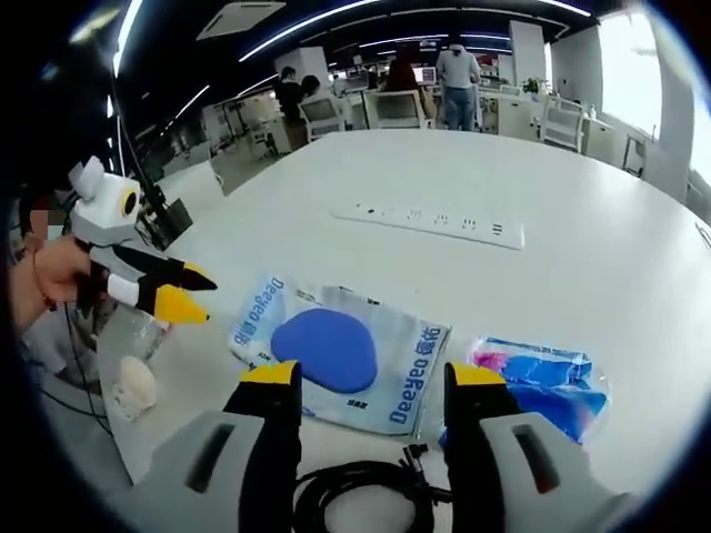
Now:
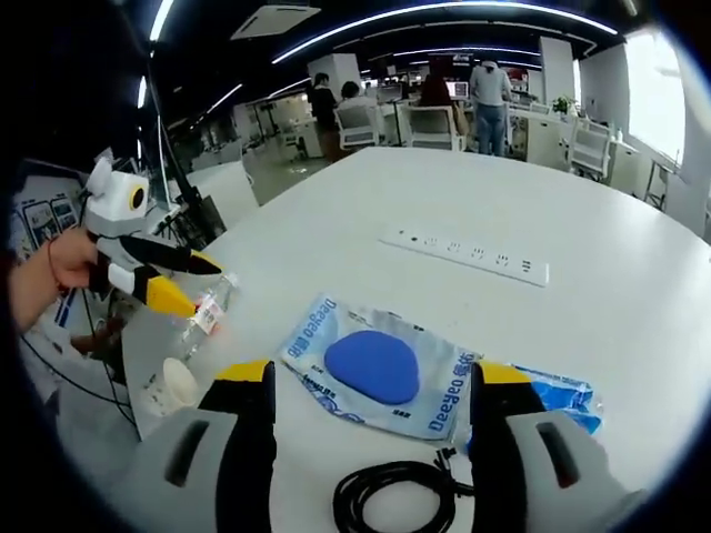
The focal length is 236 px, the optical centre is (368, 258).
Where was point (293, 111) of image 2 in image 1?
[262, 109]
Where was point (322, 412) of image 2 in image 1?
hidden
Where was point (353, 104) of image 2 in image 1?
[319, 97]
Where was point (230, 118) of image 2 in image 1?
[199, 121]
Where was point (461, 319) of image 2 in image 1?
[424, 289]
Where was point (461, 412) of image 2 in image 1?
[427, 399]
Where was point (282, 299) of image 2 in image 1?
[234, 285]
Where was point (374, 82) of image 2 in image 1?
[342, 74]
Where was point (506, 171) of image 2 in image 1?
[474, 145]
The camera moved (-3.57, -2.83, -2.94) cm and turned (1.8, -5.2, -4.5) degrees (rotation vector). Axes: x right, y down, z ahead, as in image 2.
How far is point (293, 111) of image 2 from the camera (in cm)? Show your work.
Match in image 1: (262, 109)
Lens distortion: too large to triangulate
Estimated depth ≈ 435.4 cm
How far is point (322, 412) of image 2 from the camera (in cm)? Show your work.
Match in image 1: hidden, so can't triangulate
Estimated depth ≈ 20.6 cm
